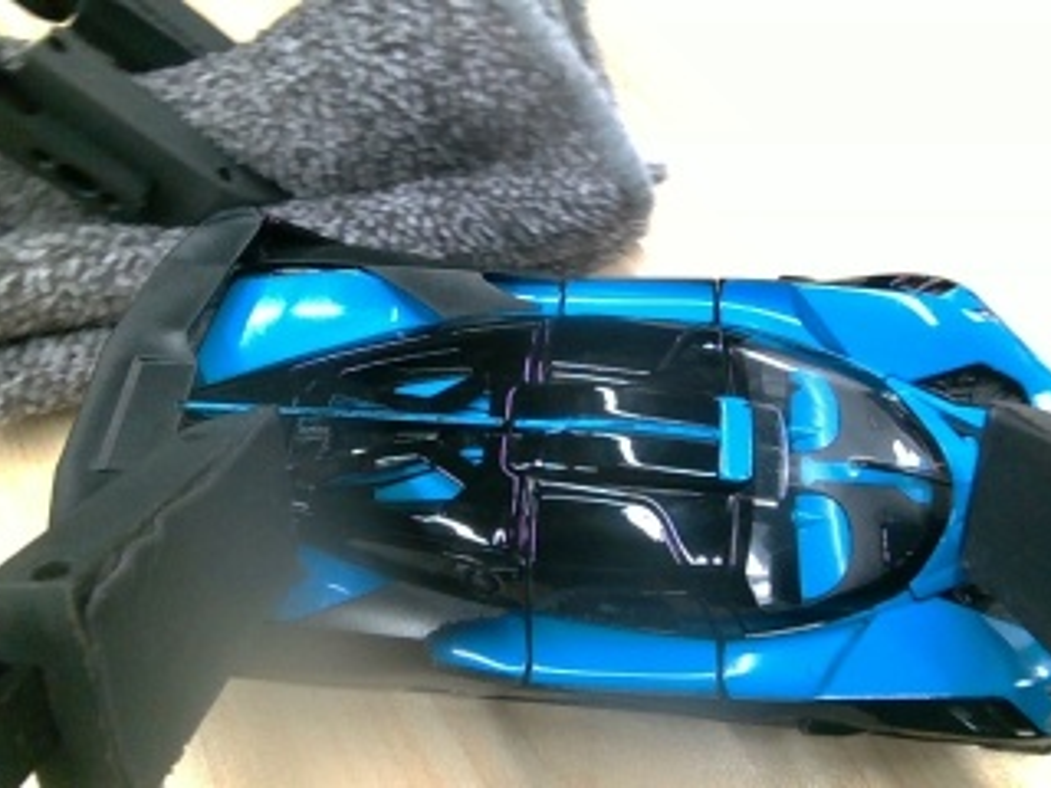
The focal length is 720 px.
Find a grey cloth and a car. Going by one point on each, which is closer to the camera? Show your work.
Grey cloth: pixel (422, 113), depth: about 11.3 cm
Car: pixel (635, 471), depth: about 9.0 cm
Depths: 9.0 < 11.3
Closer: car
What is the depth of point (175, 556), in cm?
6.0
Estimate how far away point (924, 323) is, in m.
0.108
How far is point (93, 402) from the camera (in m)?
0.101
